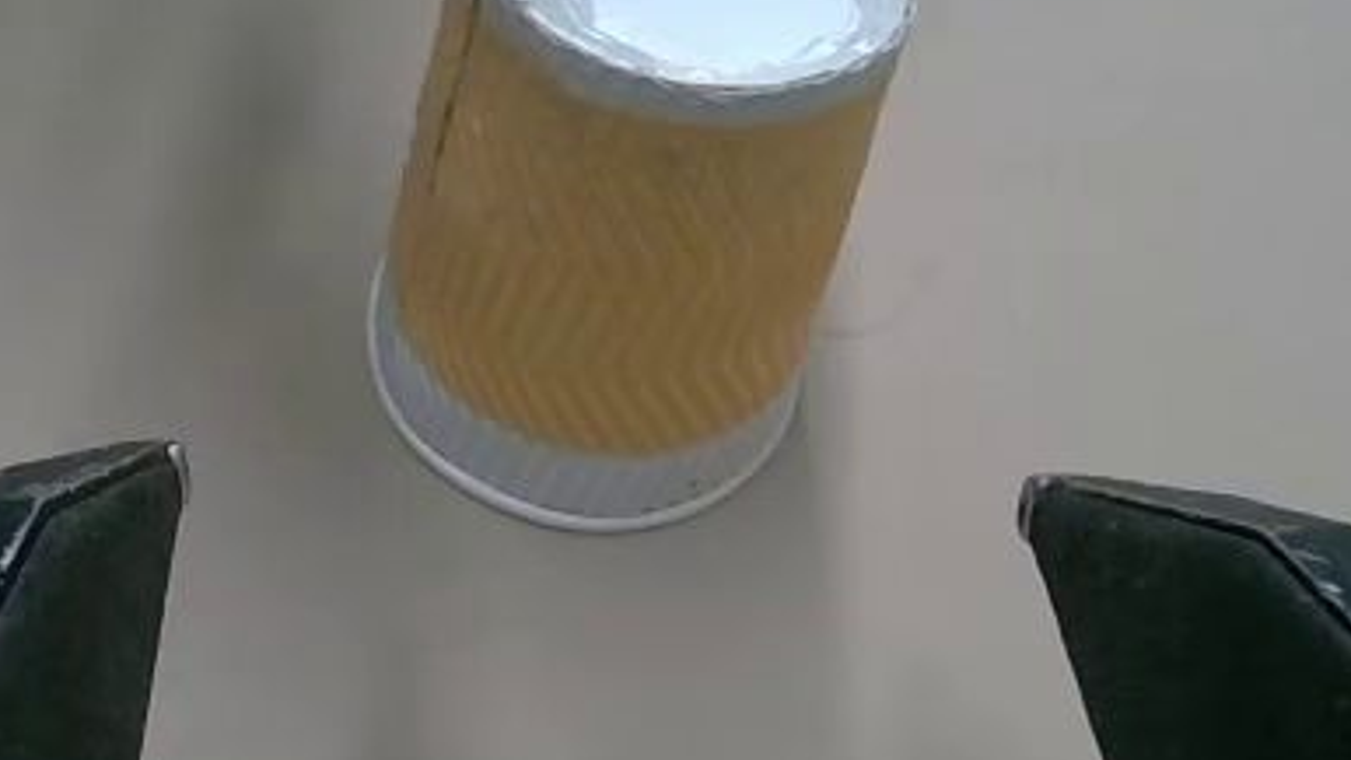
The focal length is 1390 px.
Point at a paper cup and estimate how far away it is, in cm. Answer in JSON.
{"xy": [680, 1], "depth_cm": 16.2}
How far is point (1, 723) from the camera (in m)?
0.067
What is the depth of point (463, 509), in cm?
20.7
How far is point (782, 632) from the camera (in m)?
0.202
